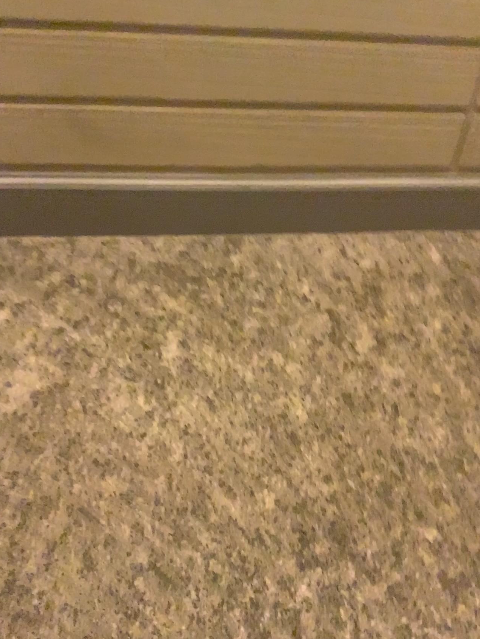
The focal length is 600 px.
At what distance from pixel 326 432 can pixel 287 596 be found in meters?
0.63

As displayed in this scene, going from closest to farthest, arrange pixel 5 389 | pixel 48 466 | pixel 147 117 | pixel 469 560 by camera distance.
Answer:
pixel 469 560, pixel 48 466, pixel 5 389, pixel 147 117

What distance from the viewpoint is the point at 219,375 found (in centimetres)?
227

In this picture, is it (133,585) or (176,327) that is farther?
(176,327)

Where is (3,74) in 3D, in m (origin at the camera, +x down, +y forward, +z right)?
(-1.03, 2.54, -1.00)

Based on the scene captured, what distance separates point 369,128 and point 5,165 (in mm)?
1715

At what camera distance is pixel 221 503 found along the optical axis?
5.93 feet

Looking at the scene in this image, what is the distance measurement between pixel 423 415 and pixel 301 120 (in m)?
1.49

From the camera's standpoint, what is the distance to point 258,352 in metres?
2.40

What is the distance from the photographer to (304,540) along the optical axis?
173 centimetres

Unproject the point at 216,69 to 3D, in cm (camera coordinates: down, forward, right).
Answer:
(-110, 265, -10)

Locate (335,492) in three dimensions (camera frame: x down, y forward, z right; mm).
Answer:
(537, 1877, 297)

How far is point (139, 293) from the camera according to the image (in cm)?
267

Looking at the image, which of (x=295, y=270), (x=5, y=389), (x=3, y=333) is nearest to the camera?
(x=5, y=389)

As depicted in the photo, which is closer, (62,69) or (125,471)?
(125,471)

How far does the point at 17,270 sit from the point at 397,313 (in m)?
1.73

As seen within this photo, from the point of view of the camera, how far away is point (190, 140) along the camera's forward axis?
9.27ft

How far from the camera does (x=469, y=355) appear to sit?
8.20 ft

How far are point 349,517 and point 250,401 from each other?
1.83ft

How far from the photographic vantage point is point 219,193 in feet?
9.81

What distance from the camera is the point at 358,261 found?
3.04 meters

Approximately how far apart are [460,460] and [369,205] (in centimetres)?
154

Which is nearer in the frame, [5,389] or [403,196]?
[5,389]
